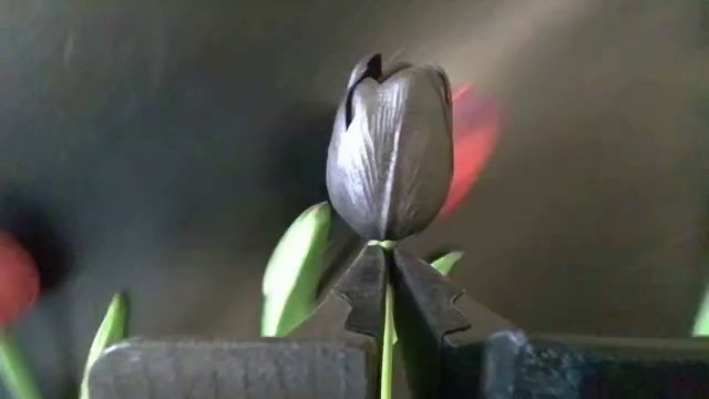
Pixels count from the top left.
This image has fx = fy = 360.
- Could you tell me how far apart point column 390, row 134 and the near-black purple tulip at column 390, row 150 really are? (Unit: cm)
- 0.4 cm
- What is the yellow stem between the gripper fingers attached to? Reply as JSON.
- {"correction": "the stem is green, not yellow", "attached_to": "a dark tulip bloom"}
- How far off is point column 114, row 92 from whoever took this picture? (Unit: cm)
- 12.3 cm
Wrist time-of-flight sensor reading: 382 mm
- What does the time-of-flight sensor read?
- It reads 382 mm.
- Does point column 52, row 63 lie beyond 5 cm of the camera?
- yes
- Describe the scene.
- A dark, greyish tulip with a green stem is between the fingers of a black gripper. Behind it are red blooms and green leaves on a dark surface, with a patch of light toward the top.
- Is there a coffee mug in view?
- No, there is no coffee mug in view.
